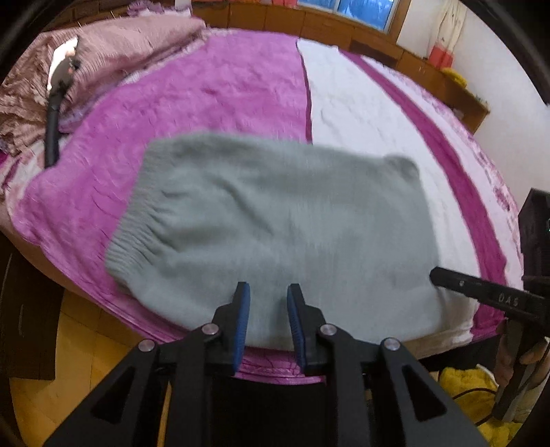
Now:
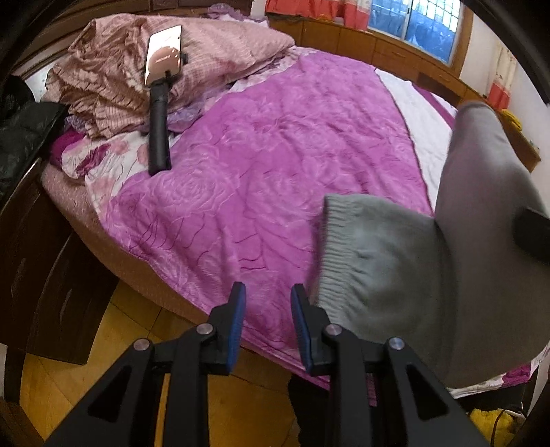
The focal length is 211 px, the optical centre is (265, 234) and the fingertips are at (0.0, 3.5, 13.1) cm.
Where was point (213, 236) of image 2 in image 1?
[65, 208]
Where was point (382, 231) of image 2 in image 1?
[213, 166]
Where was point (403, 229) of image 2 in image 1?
[244, 161]
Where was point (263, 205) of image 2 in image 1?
[105, 173]
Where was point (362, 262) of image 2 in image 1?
[170, 200]
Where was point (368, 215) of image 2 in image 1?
[195, 153]
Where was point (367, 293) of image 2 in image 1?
[167, 232]
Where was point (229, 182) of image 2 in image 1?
[88, 163]
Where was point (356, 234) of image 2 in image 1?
[172, 174]
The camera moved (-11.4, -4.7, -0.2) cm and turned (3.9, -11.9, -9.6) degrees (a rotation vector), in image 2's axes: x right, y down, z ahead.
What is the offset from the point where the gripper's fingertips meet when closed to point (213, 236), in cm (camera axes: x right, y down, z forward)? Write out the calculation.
Same point in image 1: (65, 208)
Lens distortion: too large to triangulate
Depth ≈ 17.6 cm
Right of the camera ≈ -4.5 cm
Down from the camera ≈ 0.1 cm
From the fingertips = (right, down, depth) - fingertips = (-4.5, 0.1, 17.6) - (0.0, 3.5, 13.1) = (-4.5, -3.4, 4.5) cm
Would the fingertips close on that exact spot? no
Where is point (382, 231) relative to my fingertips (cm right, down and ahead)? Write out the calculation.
Same point in image 1: (213, 166)
Lens distortion: too large to triangulate
Depth ≈ 17.4 cm
Right of the camera ≈ 10.8 cm
Down from the camera ≈ -0.3 cm
From the fingertips = (right, down, depth) - fingertips = (10.8, -0.3, 17.4) - (0.0, 3.5, 13.1) = (10.8, -3.8, 4.3) cm
Would the fingertips close on that exact spot? no
